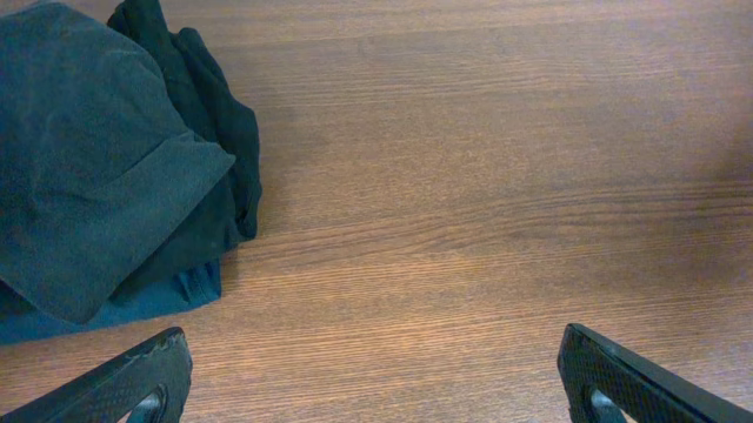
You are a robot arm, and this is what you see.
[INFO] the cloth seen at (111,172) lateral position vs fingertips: 0.175 meters left
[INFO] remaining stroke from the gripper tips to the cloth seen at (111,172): 0.164 meters
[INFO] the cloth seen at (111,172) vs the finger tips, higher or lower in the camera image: higher
